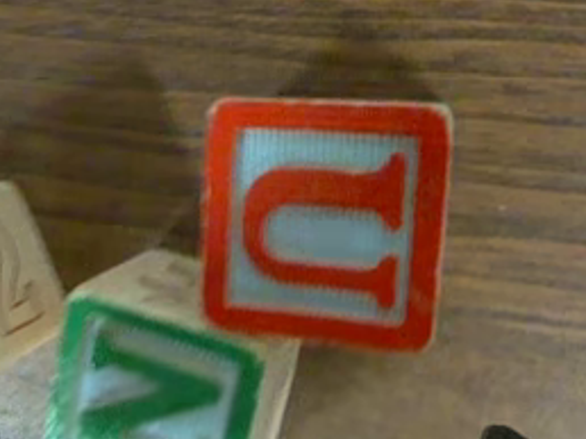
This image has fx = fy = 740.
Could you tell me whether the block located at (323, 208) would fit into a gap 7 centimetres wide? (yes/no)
yes
